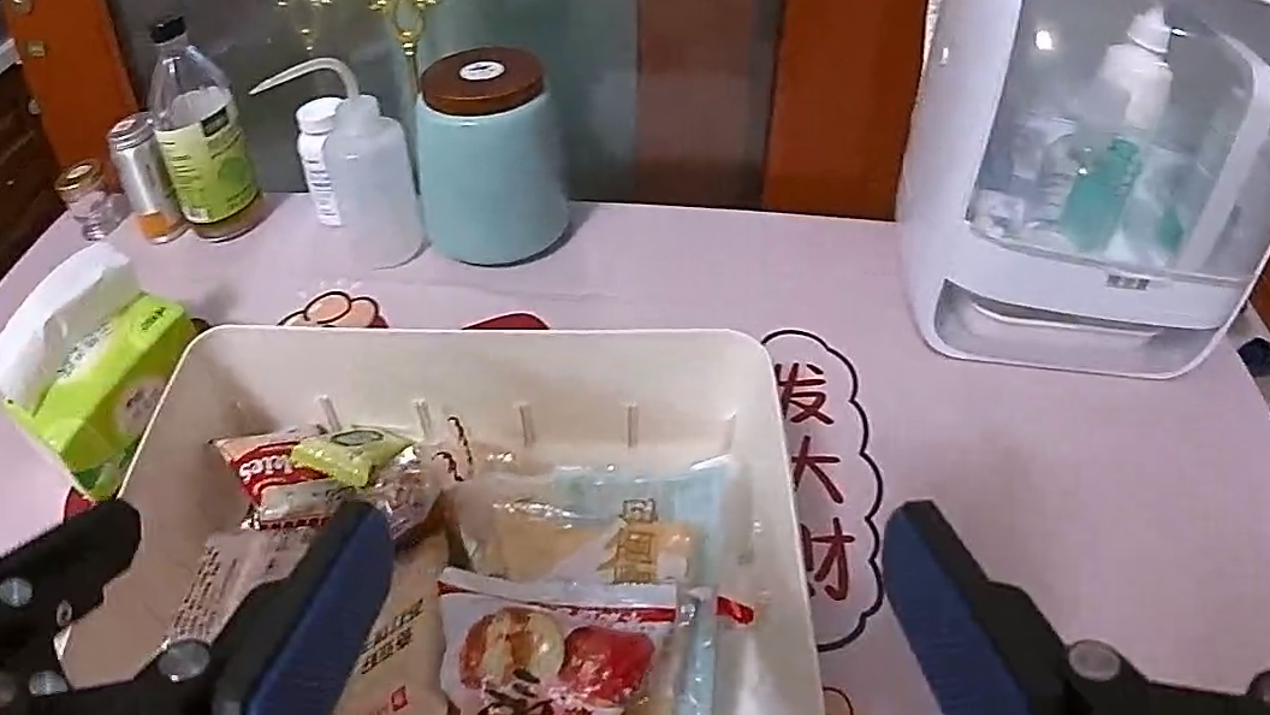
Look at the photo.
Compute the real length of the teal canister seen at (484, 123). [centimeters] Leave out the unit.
15.5
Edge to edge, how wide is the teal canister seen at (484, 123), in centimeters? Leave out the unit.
10.0
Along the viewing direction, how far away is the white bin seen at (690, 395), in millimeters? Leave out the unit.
387
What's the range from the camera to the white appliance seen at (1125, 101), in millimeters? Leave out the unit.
346
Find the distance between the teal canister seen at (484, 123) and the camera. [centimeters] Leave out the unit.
45.6
